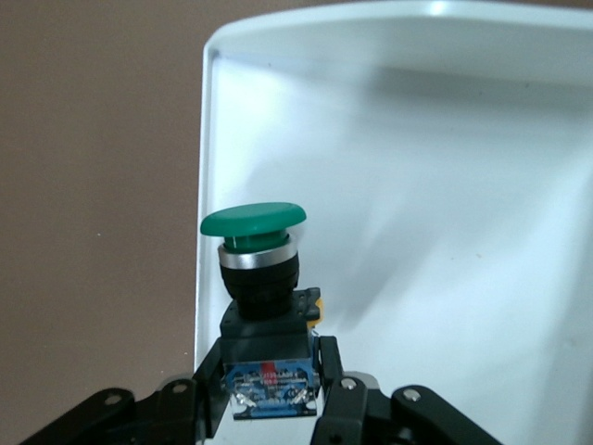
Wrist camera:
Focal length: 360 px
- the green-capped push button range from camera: 126 mm
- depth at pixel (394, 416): 106 mm
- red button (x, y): not in the image
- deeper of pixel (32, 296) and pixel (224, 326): pixel (32, 296)
